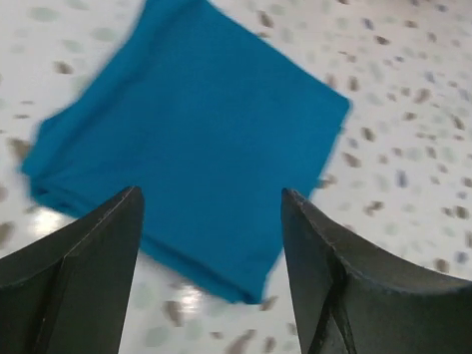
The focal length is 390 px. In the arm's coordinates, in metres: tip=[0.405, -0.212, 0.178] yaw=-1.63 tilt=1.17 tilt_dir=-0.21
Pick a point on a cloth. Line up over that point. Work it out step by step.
Cloth: pixel (200, 117)
Where the gripper would land: (144, 222)
Gap right in the image: about 0.042 m
Gap up in the image: about 0.092 m
Image right, in the arm's axes = (cos(yaw), sin(yaw)) = (cos(-1.63), sin(-1.63)) = (-0.059, -0.998)
Image up, in the arm's axes = (-sin(yaw), cos(yaw)) = (0.998, -0.059)
Move = gap right * image right + gap up * image up = 0.042 * (-0.059, -0.998) + 0.092 * (0.998, -0.059) = (0.089, -0.047) m
Target = tip + move = (0.405, -0.212) + (0.089, -0.047) = (0.494, -0.259) m
Distance to move = sqrt(0.089^2 + (-0.047)^2) = 0.101 m
Already lined up (within 0.02 m)? 0.101 >= 0.02, so no
